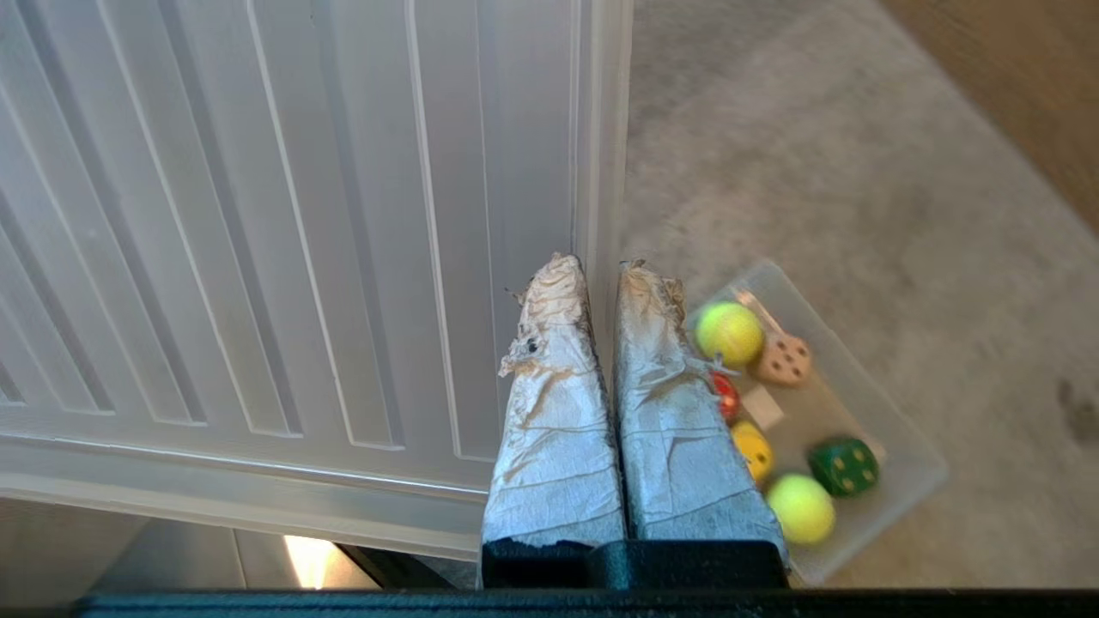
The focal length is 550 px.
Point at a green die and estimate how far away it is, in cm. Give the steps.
Pixel: (841, 457)
Opposite edges: (816, 480), (871, 452)
Apparent span = sqrt((871 - 816)^2 + (480 - 452)^2) = 62 px
Physical span ≈ 6.1 cm
Depth = focal length * physical span / apparent span = 550 * 6.1 / 62 = 54.1 cm
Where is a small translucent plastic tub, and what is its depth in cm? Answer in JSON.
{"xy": [837, 406], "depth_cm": 61.4}
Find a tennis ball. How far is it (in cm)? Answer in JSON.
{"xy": [799, 500], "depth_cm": 54.7}
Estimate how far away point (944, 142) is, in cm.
65.7
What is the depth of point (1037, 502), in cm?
60.1
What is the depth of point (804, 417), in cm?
61.3
